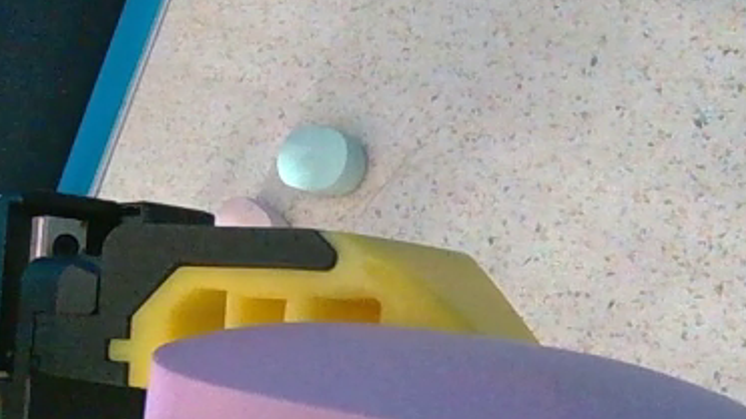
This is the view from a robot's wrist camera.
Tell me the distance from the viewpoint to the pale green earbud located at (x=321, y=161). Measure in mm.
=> 484 mm.
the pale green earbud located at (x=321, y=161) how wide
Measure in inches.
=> 1.6 in.
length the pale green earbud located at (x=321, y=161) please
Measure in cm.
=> 6.0 cm.
